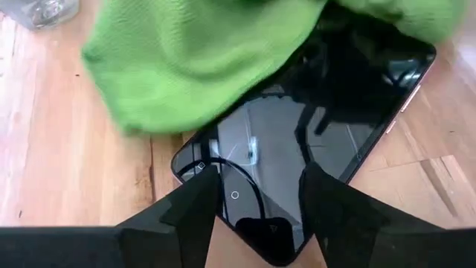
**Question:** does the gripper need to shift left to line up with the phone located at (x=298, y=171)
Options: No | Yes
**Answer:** No

